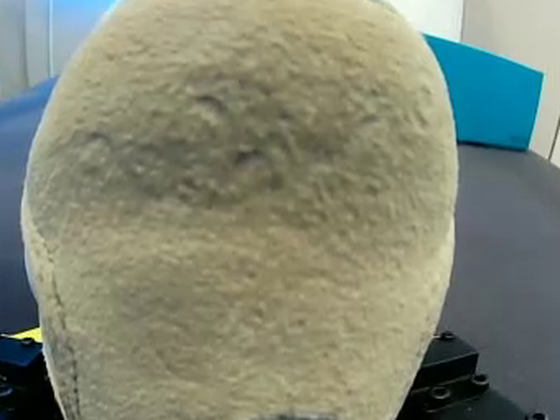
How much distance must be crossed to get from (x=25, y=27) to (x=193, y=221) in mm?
2237

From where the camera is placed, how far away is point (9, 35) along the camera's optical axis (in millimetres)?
1376

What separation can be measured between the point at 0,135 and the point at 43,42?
1.750 meters

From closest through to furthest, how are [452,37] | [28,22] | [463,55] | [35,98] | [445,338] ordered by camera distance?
1. [445,338]
2. [463,55]
3. [35,98]
4. [28,22]
5. [452,37]

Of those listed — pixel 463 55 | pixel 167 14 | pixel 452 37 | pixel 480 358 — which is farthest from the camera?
pixel 452 37

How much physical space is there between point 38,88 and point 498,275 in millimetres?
796

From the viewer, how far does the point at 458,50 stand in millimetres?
387

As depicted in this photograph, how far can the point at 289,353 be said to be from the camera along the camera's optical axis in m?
0.044

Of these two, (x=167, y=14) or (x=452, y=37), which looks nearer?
(x=167, y=14)

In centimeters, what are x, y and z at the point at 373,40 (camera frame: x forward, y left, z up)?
(4.3, -1.4, 2.3)

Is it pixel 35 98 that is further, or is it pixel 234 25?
pixel 35 98

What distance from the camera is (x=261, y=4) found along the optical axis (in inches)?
1.53

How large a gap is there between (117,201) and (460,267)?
0.212 metres

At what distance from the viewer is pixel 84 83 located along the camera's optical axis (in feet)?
0.128

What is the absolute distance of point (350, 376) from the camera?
0.047 metres

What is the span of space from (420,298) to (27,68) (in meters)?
2.270

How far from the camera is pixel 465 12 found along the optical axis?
1.773 metres

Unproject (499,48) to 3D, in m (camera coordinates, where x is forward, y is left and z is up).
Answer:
(1.638, -1.386, 0.929)

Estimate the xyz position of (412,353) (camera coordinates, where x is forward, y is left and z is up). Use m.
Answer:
(0.053, -0.023, -0.024)

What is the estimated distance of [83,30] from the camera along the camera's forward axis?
1.485 metres

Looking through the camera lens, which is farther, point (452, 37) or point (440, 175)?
point (452, 37)

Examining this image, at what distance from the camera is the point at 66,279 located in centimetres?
4.1

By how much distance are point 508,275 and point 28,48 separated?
2265 millimetres
